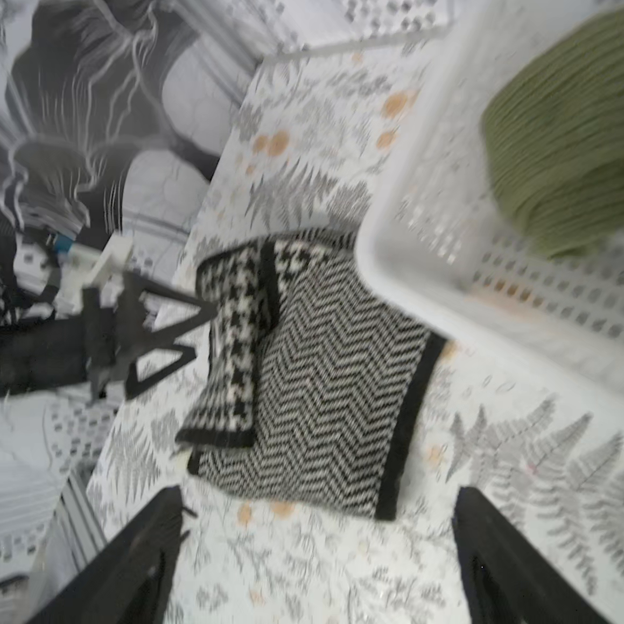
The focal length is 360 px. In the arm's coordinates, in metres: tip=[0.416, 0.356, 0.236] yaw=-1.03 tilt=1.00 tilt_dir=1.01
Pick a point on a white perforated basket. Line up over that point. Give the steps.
White perforated basket: pixel (604, 324)
Spot straight below the gripper: (496, 478)
Gap right in the image ≈ 0.085 m
Gap up in the image ≈ 0.090 m
Image right, in the arm's axes = (cos(yaw), sin(yaw)) = (cos(-1.03), sin(-1.03)) = (0.515, -0.857)
Image up, in the arm's axes = (-sin(yaw), cos(yaw)) = (0.857, 0.515)
Move = gap right × image right + gap up × image up = 0.085 × (0.515, -0.857) + 0.090 × (0.857, 0.515) = (0.121, -0.026) m
New position = tip + move = (0.416, 0.356) + (0.121, -0.026) = (0.537, 0.330) m
Length of the move = √(0.121² + (-0.026)²) = 0.124 m
Lined up to begin with (within 0.02 m)? 0.124 ≥ 0.02, so no
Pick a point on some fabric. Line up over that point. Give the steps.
Fabric: pixel (611, 100)
Spot straight below the gripper: (496, 478)
Gap right in the image ≈ 0.109 m
Gap up in the image ≈ 0.185 m
Image right, in the arm's axes = (cos(yaw), sin(yaw)) = (cos(-1.03), sin(-1.03)) = (0.515, -0.857)
Image up, in the arm's axes = (-sin(yaw), cos(yaw)) = (0.857, 0.515)
Move = gap right × image right + gap up × image up = 0.109 × (0.515, -0.857) + 0.185 × (0.857, 0.515) = (0.215, 0.002) m
New position = tip + move = (0.416, 0.356) + (0.215, 0.002) = (0.631, 0.358) m
Length of the move = √(0.215² + 0.002²) = 0.215 m
Lined up to begin with (within 0.02 m)? 0.215 ≥ 0.02, so no
